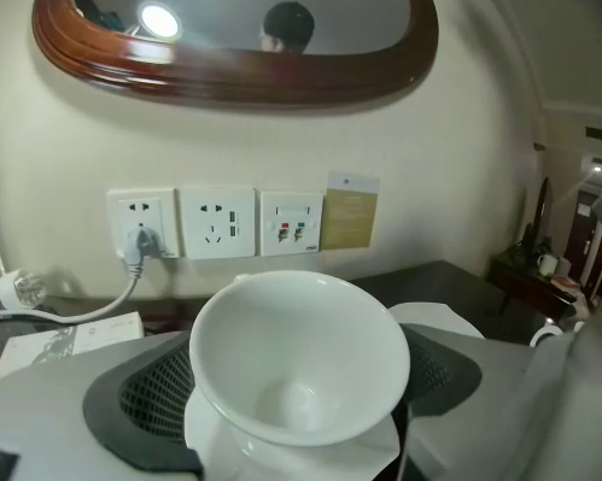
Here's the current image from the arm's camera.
Of the two, pixel (134, 326) and pixel (297, 213), the one nearest the camera is pixel (134, 326).
Pixel (426, 247) has a depth from the camera of 39.0 cm.
The distance between the lens and pixel (360, 200) is 28.0 cm.
The range from the camera to pixel (374, 206) is 29.5 cm.
Between pixel (273, 332) and pixel (229, 139), the one closer to the camera is pixel (273, 332).
